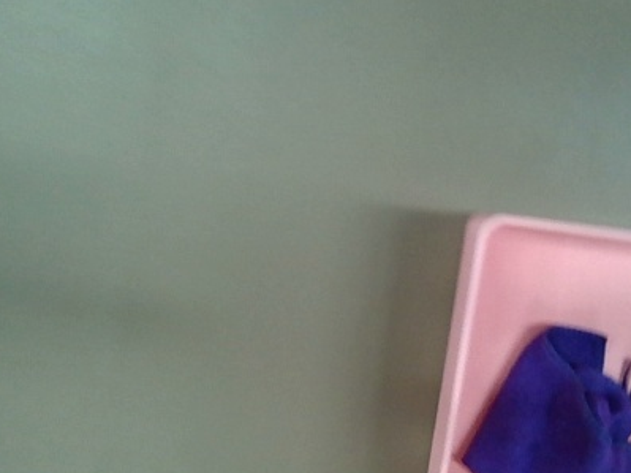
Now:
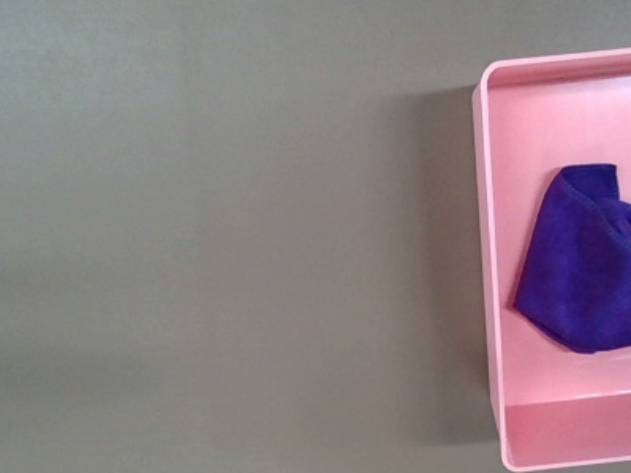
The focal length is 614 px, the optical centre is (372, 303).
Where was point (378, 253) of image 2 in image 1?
[326, 372]
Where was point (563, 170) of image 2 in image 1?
[550, 329]
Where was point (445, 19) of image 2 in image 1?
[455, 138]
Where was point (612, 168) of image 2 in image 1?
[602, 339]
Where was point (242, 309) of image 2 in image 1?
[158, 399]
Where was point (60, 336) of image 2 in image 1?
out of view
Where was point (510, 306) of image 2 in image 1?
[459, 458]
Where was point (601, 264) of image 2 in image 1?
[568, 443]
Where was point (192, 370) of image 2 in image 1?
[85, 454]
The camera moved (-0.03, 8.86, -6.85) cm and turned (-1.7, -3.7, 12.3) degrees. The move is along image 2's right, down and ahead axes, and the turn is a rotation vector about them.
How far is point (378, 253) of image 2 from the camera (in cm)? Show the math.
Same point in image 1: (326, 372)
Lens distortion: small
Without the rotation = (326, 372) rotated by (1.7, 3.7, -12.3) degrees = (379, 358)
Shift in y = 358 - 253 = 105 px
Pixels from centre = 358 - 303 = 55 px
Depth = (focal length * move down - pixels from centre * move ahead) / shift = (614 * 8.86 - 55 * (-6.85)) / 105 = (5440.04 - (-376.75)) / 105 = 5816.79 / 105 = 55.4 cm
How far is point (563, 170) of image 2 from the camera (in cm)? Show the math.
Same point in image 1: (550, 329)
Lens distortion: small
Without the rotation = (550, 329) rotated by (1.7, 3.7, -12.3) degrees = (593, 268)
Shift in y = 268 - 170 = 98 px
Pixels from centre = 268 - 303 = -35 px
Depth = (focal length * move down - pixels from centre * move ahead) / shift = (614 * 8.86 - (-35) * (-6.85)) / 98 = (5440.04 - 239.75) / 98 = 5200.29 / 98 = 53.1 cm
